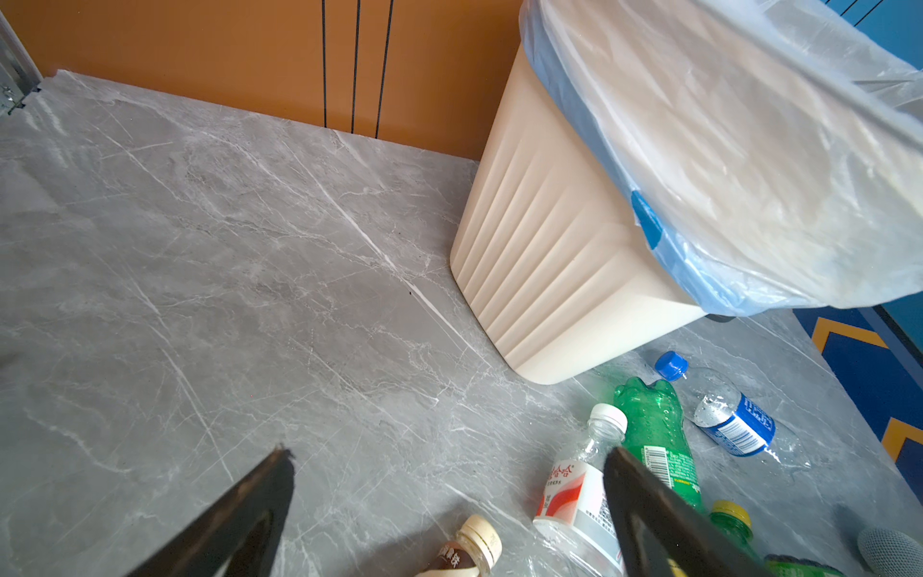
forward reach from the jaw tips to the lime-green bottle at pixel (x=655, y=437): 148 mm.
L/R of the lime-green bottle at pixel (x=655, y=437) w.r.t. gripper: Right.
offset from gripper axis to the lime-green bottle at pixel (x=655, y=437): Right: 196 mm and down: 171 mm.
